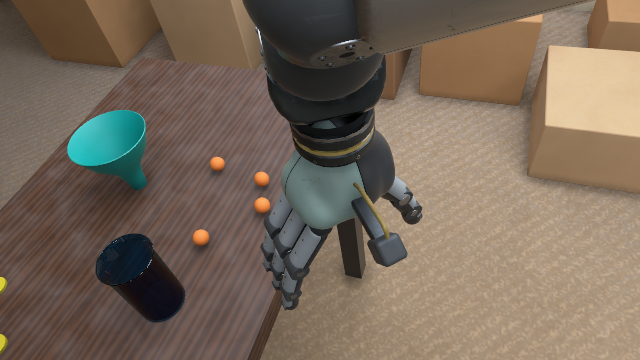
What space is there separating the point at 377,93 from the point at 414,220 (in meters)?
0.200

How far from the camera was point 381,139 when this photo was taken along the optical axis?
0.341 metres

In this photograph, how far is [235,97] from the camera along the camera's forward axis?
1004 millimetres

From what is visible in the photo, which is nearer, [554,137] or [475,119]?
[554,137]

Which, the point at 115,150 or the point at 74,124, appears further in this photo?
the point at 74,124

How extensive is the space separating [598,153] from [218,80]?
131.4 centimetres

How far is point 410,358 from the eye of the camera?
1365mm

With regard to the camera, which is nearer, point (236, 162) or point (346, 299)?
point (236, 162)

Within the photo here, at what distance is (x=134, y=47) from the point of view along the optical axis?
2654 millimetres

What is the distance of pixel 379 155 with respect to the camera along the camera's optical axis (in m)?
0.335

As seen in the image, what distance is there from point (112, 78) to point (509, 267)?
2.282m

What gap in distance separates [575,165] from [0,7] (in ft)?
12.991

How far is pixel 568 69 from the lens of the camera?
1.696 meters

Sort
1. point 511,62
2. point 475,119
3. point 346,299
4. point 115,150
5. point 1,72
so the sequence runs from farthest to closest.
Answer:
point 1,72, point 475,119, point 511,62, point 346,299, point 115,150

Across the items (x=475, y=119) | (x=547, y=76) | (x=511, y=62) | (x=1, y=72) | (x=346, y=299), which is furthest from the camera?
(x=1, y=72)

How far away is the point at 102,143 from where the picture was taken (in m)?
0.823

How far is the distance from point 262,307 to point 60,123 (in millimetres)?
2162

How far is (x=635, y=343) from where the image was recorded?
1.312m

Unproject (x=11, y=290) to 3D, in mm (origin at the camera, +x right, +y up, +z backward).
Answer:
(-517, -185, -748)

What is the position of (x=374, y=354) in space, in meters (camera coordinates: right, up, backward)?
(0.170, -0.543, -1.386)

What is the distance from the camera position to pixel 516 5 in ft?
0.468

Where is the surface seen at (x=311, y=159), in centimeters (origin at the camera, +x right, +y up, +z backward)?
(-0.6, 1.4, -30.8)

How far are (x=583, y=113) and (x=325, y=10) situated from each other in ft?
5.468
